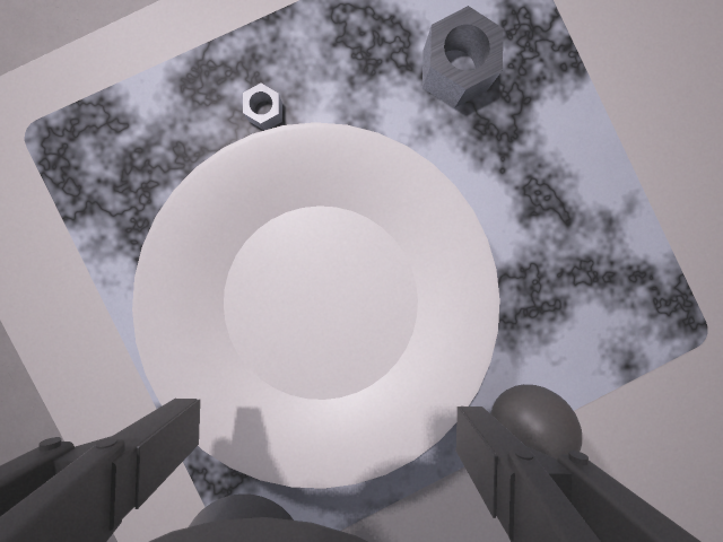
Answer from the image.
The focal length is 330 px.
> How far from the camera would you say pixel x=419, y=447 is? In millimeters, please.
178 mm
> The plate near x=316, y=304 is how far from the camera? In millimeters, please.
189 mm
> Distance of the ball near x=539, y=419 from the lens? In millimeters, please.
158 mm
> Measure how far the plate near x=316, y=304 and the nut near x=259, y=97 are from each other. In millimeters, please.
121 mm
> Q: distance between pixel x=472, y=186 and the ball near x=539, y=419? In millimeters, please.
127 mm
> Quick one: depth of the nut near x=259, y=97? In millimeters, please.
188 mm
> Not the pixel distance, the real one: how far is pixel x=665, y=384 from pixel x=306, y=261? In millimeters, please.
226 mm
